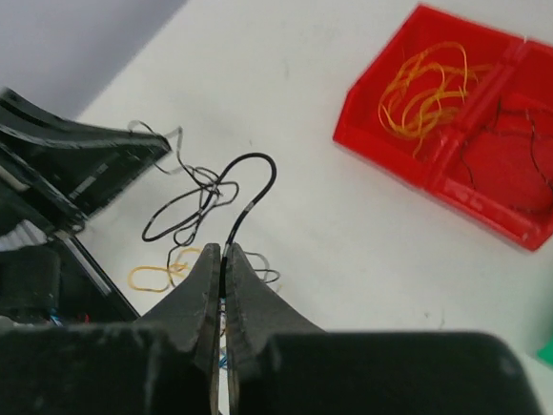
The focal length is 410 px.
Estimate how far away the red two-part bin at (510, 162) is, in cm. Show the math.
Actual span ≈ 18.1 cm
Edges: (442, 199), (529, 40)
Apparent span = sqrt((529 - 442)^2 + (199 - 40)^2) = 181 px
Depth = focal length * actual span / apparent span = 410 * 18.1 / 181 = 41.0 cm
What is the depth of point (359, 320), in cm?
45.1
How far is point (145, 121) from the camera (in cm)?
64.9
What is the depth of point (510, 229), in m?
0.406
